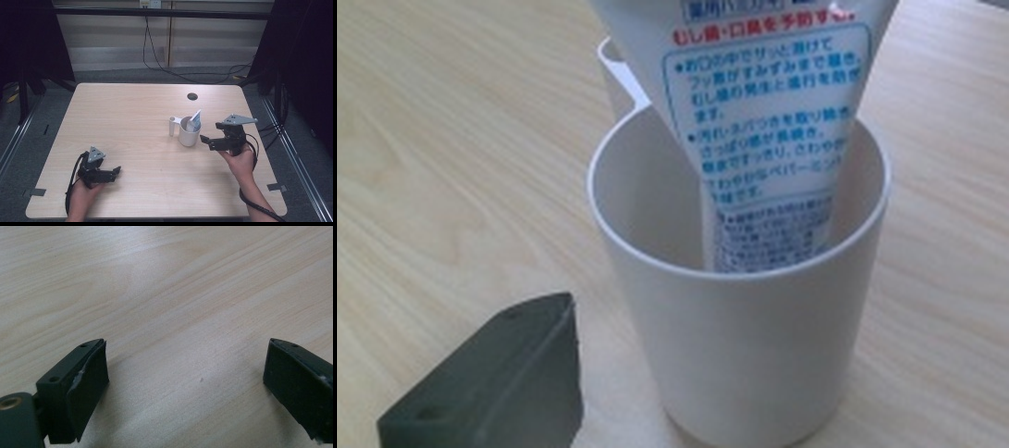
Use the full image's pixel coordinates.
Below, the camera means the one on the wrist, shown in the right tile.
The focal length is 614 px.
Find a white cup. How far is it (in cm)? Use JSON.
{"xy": [746, 306], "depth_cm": 13.6}
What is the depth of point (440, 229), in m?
0.285
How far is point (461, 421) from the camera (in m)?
0.064
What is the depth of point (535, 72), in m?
0.373
